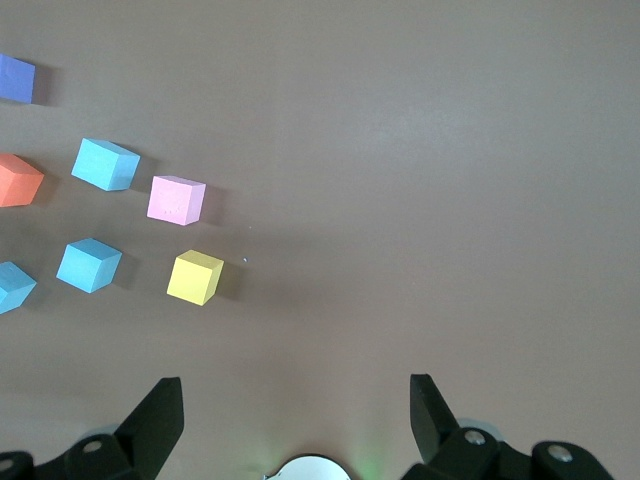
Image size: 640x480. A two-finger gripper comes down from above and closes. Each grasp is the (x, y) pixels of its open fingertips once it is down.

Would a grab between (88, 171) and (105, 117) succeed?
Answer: No

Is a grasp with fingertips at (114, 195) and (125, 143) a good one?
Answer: Yes

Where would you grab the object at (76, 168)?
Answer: [[104, 136], [113, 193]]

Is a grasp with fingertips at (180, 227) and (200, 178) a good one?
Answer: Yes

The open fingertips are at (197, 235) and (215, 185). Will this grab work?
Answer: No

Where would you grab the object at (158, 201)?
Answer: [[165, 224], [176, 170]]

